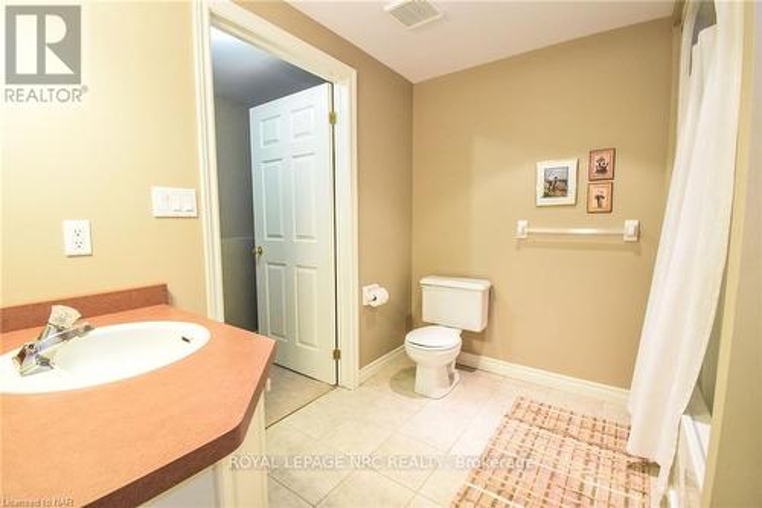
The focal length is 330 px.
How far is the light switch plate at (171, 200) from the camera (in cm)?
132.2
